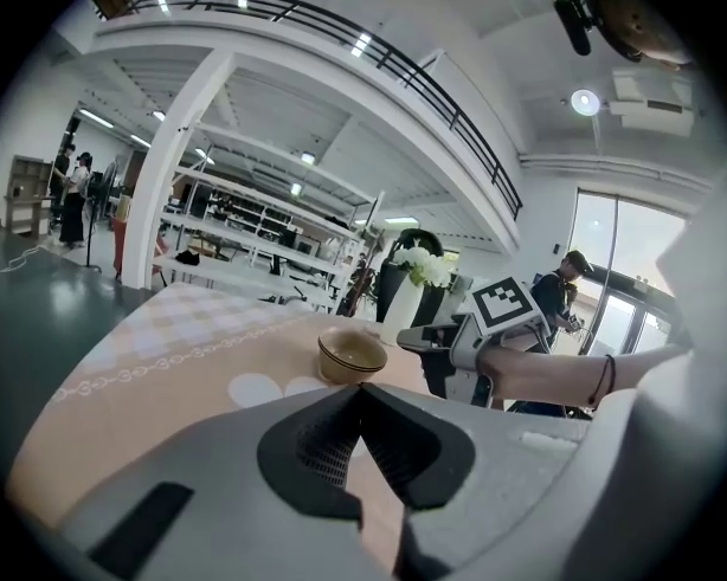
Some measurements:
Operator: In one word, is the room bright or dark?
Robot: Bright
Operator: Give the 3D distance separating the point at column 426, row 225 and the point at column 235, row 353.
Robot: The distance from the point at column 426, row 225 to the point at column 235, row 353 is 497 cm.
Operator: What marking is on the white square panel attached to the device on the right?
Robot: It has a black and white, blocky square marker on it.
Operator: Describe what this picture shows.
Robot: A wide-angle view from a gripper shows a small tan bowl and a vase of white flowers on a cloth-covered table in a large white indoor space, with another gripper device and a few people around.
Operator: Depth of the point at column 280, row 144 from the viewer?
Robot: The distance between the lens and the point at column 280, row 144 is 273 cm.
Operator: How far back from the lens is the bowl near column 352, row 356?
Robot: The bowl near column 352, row 356 sits 33 cm from the camera.
